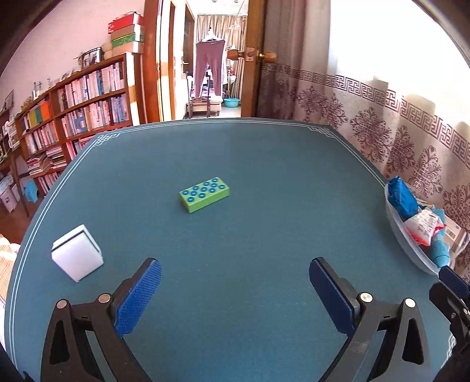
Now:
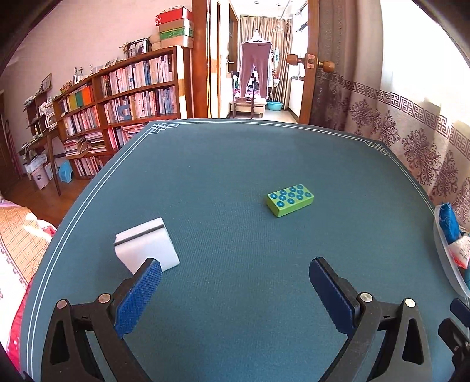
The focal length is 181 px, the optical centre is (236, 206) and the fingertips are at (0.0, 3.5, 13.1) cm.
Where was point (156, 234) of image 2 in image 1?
[77, 239]
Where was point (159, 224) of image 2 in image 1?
[80, 230]
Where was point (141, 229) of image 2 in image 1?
[68, 236]
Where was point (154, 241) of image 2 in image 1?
[76, 245]
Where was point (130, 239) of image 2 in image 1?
[61, 245]
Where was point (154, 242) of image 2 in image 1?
[77, 246]
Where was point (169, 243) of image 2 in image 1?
[90, 247]
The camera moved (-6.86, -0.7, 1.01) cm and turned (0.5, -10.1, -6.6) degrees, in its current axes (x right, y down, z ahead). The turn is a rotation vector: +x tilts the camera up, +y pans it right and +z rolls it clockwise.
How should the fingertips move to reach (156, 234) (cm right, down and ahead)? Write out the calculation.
Match in image 1: (77, 239)
Lens distortion: too large to triangulate
Depth ≈ 14.5 cm
Right of the camera ≈ -6.9 cm
Down from the camera ≈ 2.5 cm
Offset = (right, down, depth) - fingertips = (-6.9, 2.5, 14.5) - (0.0, 3.5, 13.1) = (-6.9, -1.0, 1.4) cm
Between the fingers? no
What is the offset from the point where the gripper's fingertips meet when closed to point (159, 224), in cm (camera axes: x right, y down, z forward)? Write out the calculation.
Match in image 1: (80, 230)
Lens distortion: too large to triangulate
Depth ≈ 15.4 cm
Right of the camera ≈ -7.0 cm
Down from the camera ≈ 1.6 cm
Offset = (right, down, depth) - fingertips = (-7.0, 1.6, 15.4) - (0.0, 3.5, 13.1) = (-7.0, -1.9, 2.3) cm
Between the fingers? no
